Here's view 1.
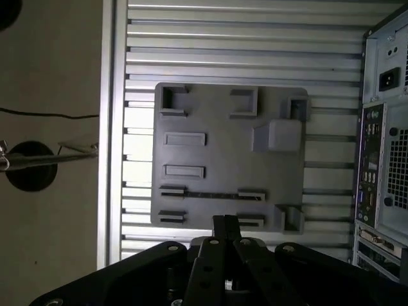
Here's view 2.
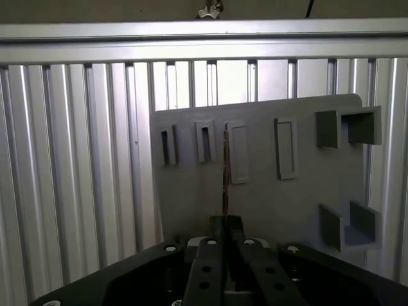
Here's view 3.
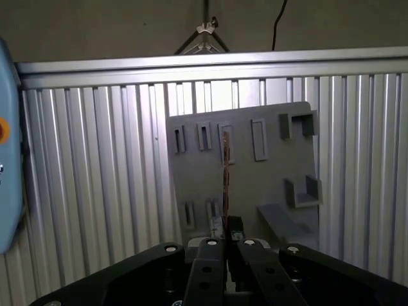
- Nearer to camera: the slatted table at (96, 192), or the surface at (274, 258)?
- the surface at (274, 258)
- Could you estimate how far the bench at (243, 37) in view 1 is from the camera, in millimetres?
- 363 millimeters
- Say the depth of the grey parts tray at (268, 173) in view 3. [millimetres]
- 367 millimeters
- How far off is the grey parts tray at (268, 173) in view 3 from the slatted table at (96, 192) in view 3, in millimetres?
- 255 millimeters
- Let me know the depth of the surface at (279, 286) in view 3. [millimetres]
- 80 millimeters
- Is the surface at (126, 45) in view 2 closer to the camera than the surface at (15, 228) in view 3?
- yep
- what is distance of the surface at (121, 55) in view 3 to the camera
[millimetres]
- 1062 millimeters
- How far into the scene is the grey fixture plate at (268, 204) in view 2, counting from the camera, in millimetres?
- 252 millimeters
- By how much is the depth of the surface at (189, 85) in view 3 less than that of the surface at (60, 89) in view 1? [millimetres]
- 792 millimeters
